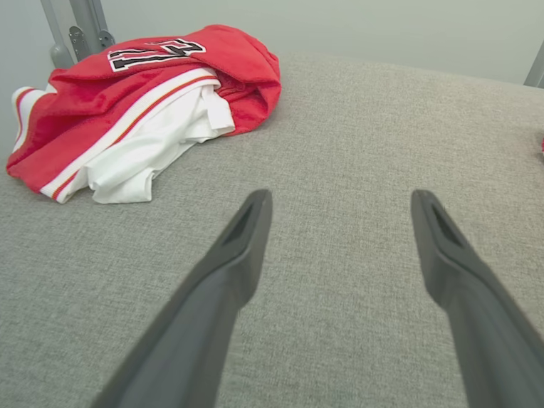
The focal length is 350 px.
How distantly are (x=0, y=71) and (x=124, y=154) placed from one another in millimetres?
577

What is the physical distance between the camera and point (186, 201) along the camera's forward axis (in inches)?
9.55

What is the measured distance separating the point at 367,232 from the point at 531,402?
0.556 feet

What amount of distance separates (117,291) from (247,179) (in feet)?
0.34

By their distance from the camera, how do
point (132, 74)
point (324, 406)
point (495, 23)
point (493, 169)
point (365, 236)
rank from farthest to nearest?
1. point (495, 23)
2. point (132, 74)
3. point (493, 169)
4. point (365, 236)
5. point (324, 406)

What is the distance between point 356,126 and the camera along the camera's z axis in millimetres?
298

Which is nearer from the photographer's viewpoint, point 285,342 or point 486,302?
point 486,302

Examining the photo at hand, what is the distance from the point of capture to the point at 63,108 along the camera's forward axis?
257 millimetres

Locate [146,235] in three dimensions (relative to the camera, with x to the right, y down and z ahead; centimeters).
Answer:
(-7.4, 1.8, 22.6)

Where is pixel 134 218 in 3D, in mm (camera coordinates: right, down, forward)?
(-85, 9, 235)

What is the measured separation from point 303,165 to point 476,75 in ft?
2.15

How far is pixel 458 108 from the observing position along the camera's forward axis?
0.32m

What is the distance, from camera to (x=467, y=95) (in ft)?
1.15

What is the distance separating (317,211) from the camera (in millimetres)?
230

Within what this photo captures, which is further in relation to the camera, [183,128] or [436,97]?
[436,97]

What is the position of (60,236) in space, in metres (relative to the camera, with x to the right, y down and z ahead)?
(-0.125, 0.019, 0.230)

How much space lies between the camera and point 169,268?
21.0 centimetres

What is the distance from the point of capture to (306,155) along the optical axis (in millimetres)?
270

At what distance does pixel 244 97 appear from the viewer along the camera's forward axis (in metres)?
0.30

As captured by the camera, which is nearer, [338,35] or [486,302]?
[486,302]

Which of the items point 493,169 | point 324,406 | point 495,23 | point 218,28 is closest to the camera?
point 324,406

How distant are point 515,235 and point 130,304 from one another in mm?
234

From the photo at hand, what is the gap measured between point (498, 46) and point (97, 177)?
77.2 cm
